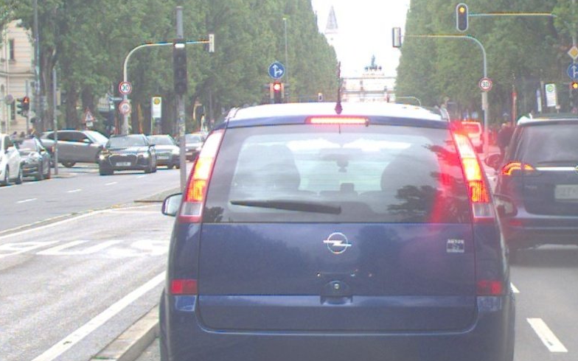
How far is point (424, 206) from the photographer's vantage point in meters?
11.7

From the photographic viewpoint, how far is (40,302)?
1970 cm

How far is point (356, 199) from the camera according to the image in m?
11.9

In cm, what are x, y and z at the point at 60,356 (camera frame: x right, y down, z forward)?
(-137, 105, 1519)

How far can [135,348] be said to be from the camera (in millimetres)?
15890

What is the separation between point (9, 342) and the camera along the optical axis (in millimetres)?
16226

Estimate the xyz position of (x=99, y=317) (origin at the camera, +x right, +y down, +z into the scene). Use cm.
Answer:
(-137, 98, 1834)

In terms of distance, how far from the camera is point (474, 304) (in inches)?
449

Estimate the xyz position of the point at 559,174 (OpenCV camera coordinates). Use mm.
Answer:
(2861, -63, 26596)

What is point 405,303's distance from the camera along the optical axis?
1138 cm

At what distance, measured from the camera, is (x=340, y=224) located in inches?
450

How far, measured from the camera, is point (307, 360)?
1136cm
